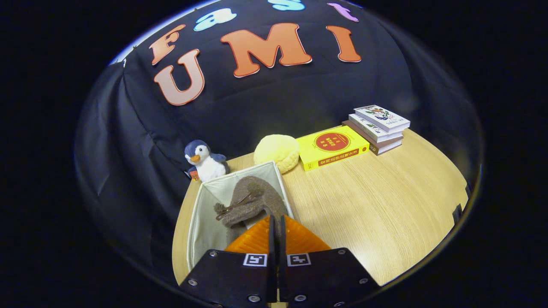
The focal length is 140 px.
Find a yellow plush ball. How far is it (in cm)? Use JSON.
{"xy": [277, 152], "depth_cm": 43.4}
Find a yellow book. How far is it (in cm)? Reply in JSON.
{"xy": [332, 148], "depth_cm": 48.1}
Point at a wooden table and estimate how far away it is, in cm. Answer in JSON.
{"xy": [376, 205], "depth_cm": 27.8}
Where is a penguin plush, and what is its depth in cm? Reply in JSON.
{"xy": [204, 161], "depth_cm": 49.2}
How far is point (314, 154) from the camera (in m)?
0.477
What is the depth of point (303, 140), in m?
0.565
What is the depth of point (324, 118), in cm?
66.9
